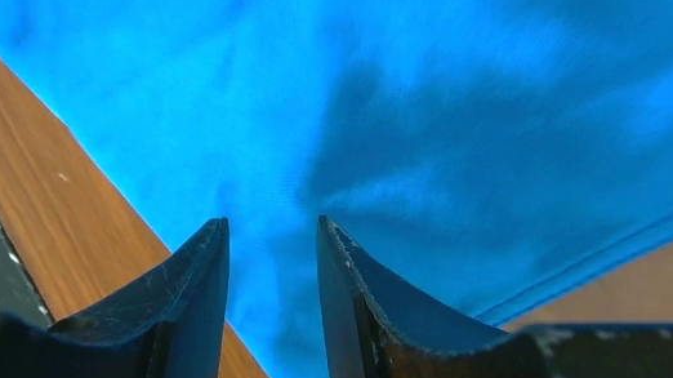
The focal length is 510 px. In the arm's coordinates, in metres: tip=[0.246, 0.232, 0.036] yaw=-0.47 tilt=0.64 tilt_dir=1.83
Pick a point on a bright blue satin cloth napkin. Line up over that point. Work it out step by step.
Bright blue satin cloth napkin: pixel (415, 47)
Going straight down, the gripper lands at: (306, 193)
Error right in the image ≈ 0.031 m
Error up in the image ≈ 0.052 m
Image right, in the arm's axes = (cos(yaw), sin(yaw)) = (cos(-0.47), sin(-0.47)) = (0.892, -0.453)
Image up, in the arm's axes = (-sin(yaw), cos(yaw)) = (0.453, 0.892)
Move = error right * image right + error up * image up = 0.031 * (0.892, -0.453) + 0.052 * (0.453, 0.892) = (0.051, 0.032) m
Goal = tip + move = (0.246, 0.232) + (0.051, 0.032) = (0.297, 0.264) m
Distance to move = sqrt(0.051^2 + 0.032^2) = 0.060 m
Lined up to begin with (within 0.02 m)? 0.060 >= 0.02, so no
